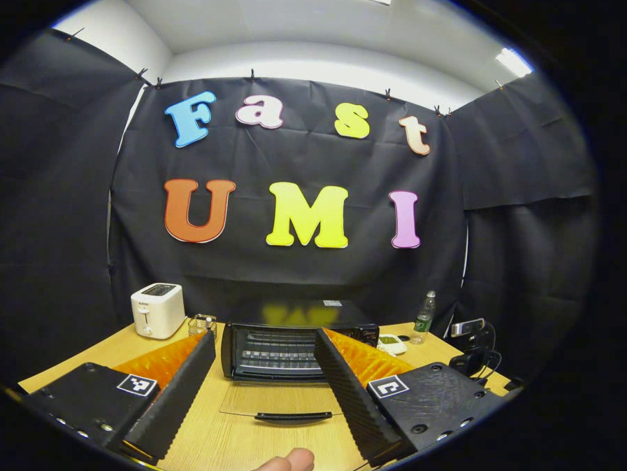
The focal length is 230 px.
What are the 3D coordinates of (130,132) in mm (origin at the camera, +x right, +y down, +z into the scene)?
(-825, -570, 674)

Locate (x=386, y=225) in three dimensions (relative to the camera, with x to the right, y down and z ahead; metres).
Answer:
(0.322, -0.048, 0.938)

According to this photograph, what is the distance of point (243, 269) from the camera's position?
2.662 ft

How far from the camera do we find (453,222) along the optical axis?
0.983 meters

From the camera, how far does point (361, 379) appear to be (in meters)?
0.081

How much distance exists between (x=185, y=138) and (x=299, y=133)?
520 millimetres

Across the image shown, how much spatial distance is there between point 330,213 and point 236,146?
0.512 m

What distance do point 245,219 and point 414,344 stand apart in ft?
2.670

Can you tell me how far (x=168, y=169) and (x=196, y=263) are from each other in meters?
0.483

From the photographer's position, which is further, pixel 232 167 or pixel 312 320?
pixel 232 167

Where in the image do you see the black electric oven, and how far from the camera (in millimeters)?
(280,347), 513 millimeters

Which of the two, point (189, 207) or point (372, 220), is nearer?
point (189, 207)

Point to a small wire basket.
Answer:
(202, 324)

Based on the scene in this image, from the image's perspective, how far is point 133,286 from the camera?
702mm

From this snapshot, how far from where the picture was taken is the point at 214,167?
82.1 cm

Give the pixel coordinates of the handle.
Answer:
(293, 416)

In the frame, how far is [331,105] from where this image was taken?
950 mm

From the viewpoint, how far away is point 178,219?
77.2 centimetres

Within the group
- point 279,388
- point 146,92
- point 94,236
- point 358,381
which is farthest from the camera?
point 146,92

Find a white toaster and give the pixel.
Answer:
(158,310)

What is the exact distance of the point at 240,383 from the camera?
378 mm
